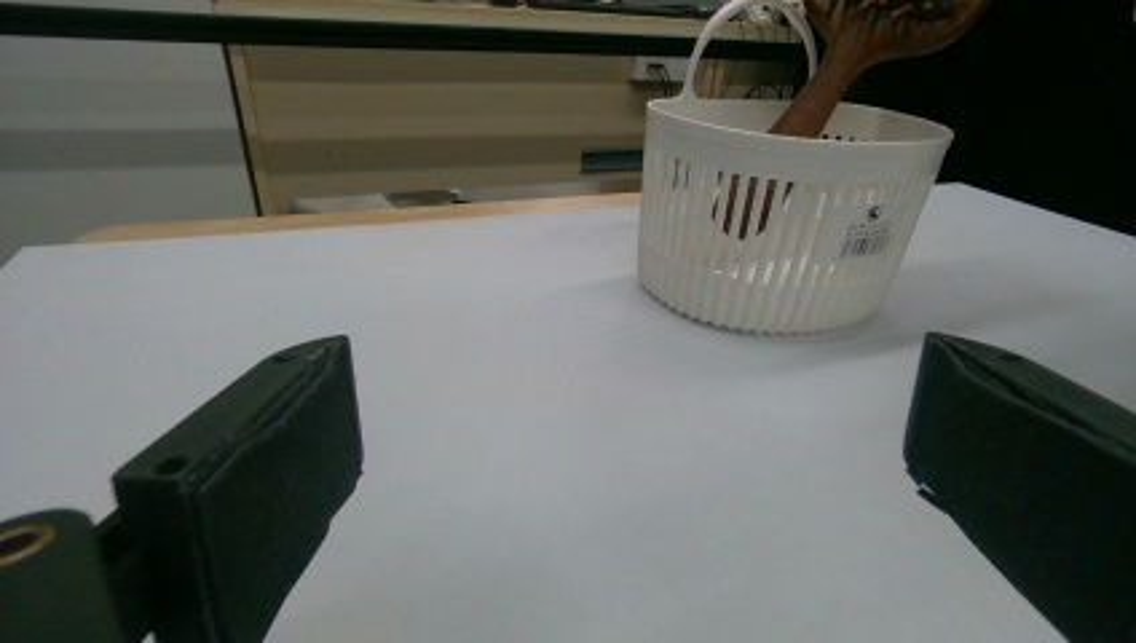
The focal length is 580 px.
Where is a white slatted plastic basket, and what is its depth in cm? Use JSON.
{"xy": [789, 223], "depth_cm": 26.8}
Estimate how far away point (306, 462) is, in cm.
7.4
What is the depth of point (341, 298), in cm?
31.2
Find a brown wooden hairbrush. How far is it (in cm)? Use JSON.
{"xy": [839, 73], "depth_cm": 29.8}
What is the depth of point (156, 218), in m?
1.22
